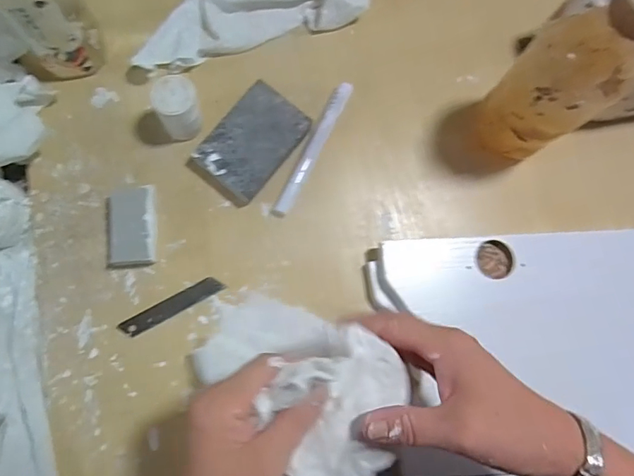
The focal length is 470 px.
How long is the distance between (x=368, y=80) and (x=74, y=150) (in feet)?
0.996

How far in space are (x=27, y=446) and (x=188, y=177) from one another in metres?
0.273

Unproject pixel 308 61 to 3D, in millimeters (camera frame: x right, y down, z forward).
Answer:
(-10, -181, 478)

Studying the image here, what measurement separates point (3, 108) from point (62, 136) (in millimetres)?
55

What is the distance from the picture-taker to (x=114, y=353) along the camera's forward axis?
0.413 metres

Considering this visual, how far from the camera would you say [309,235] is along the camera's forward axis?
1.475 ft

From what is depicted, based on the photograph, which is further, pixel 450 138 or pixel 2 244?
pixel 450 138

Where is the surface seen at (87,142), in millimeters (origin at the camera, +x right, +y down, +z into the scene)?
(-224, -93, 436)

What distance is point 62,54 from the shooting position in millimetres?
398

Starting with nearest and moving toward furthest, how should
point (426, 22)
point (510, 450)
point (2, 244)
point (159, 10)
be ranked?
point (510, 450) < point (2, 244) < point (159, 10) < point (426, 22)

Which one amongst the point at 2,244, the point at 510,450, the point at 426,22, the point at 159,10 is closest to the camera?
the point at 510,450

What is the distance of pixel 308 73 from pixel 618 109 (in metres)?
0.295

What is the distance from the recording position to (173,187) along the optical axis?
0.437m

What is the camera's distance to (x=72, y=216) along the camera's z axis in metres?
0.422

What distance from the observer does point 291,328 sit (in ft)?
1.419

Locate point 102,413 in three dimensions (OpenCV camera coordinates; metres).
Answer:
(-0.187, 0.152, 0.403)

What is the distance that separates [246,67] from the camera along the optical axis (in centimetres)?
46.5

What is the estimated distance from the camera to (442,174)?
48.0 cm

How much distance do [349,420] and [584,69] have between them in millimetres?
279

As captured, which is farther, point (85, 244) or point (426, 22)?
point (426, 22)

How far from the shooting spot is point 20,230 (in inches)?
16.31

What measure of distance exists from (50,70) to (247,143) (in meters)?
0.203
